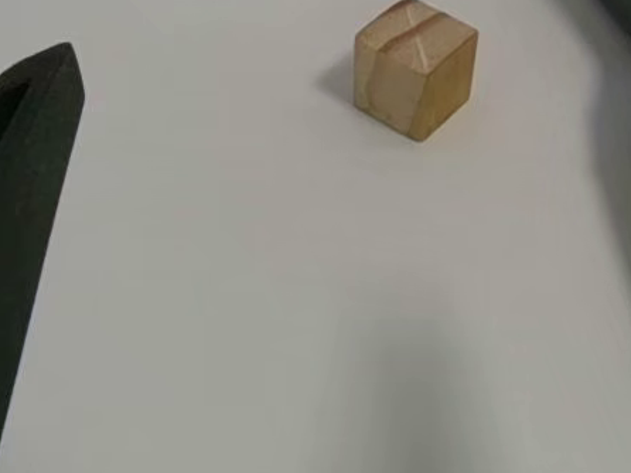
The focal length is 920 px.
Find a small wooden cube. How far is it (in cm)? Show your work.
Position in the image: (418, 67)
Edges: (383, 124), (440, 10)
Apparent span = sqrt((440 - 383)^2 + (124 - 10)^2) = 127 px
Physical span ≈ 3.5 cm
Depth = focal length * physical span / apparent span = 920 * 3.5 / 127 = 25.4 cm
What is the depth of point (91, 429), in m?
0.189
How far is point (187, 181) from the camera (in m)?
0.241
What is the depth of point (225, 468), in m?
0.184
